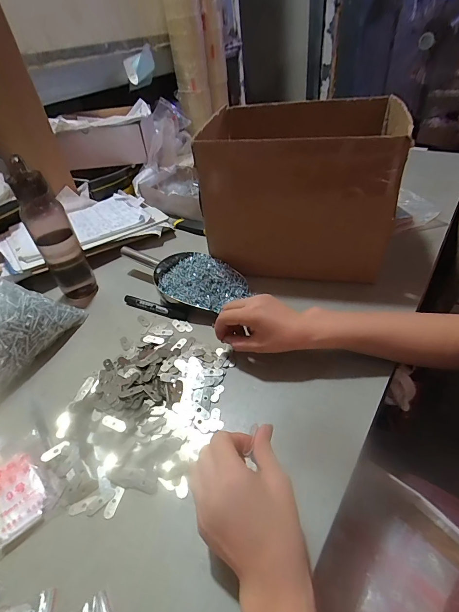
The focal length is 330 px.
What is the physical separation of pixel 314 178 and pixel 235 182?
0.119 metres

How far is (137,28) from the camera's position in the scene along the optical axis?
1032mm

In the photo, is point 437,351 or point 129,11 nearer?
point 437,351

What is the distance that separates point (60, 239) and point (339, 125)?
1.884 ft

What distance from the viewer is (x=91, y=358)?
51.6cm

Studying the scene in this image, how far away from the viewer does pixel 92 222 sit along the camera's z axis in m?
0.771

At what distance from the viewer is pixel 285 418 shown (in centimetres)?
40.9

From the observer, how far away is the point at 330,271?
1.926 ft

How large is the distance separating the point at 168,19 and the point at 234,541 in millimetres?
1326

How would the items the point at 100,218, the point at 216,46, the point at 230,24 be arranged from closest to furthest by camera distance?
the point at 100,218 < the point at 216,46 < the point at 230,24

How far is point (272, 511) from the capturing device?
26.7 cm

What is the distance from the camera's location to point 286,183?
0.492 meters

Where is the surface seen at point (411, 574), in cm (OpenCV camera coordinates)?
(21.9, 32.3, 39.3)

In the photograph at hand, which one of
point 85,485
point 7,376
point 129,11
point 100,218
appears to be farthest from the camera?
point 129,11

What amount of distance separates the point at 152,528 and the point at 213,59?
1.340 metres

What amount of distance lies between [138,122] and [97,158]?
152 millimetres

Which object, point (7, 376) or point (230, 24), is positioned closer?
point (7, 376)

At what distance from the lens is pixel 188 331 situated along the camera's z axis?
0.538m

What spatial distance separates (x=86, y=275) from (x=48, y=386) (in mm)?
239

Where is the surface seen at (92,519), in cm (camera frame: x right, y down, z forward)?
(-14.4, 22.5, 34.4)

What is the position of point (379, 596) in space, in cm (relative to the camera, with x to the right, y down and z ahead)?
(17.3, 33.5, 37.7)

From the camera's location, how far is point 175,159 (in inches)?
40.50
